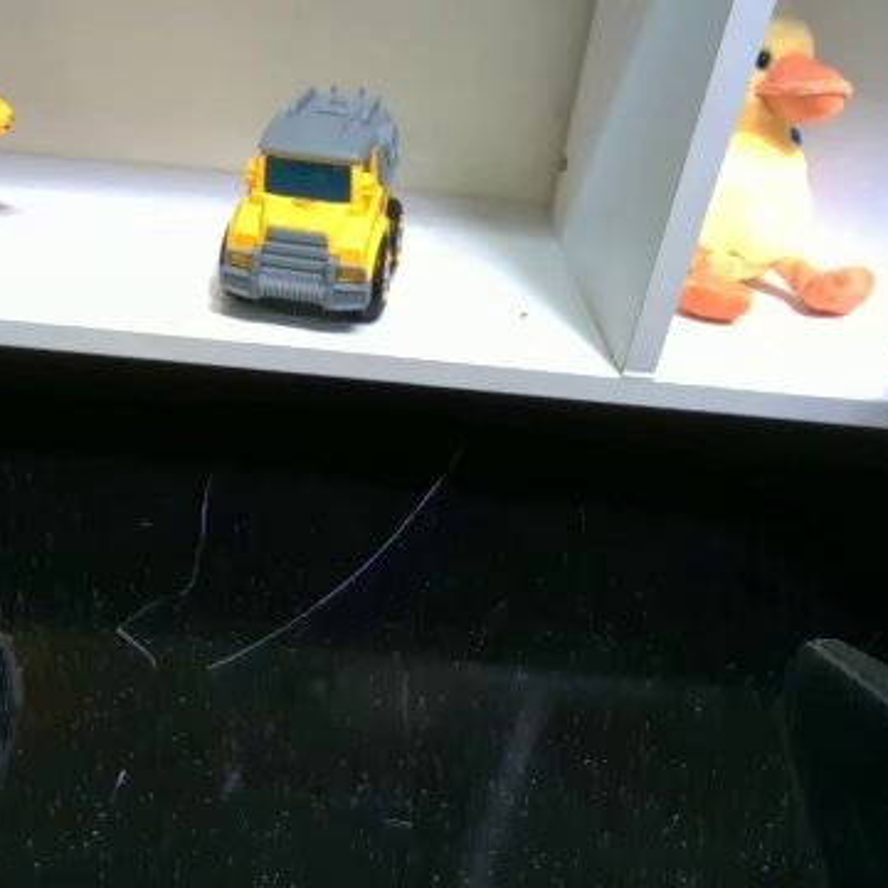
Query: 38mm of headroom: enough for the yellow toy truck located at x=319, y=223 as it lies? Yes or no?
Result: No
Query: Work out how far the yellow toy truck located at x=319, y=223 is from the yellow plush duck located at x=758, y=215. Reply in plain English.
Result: From the yellow toy truck located at x=319, y=223 to the yellow plush duck located at x=758, y=215 it is 190mm.
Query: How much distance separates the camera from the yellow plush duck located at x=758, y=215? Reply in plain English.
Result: The depth of the yellow plush duck located at x=758, y=215 is 335mm.
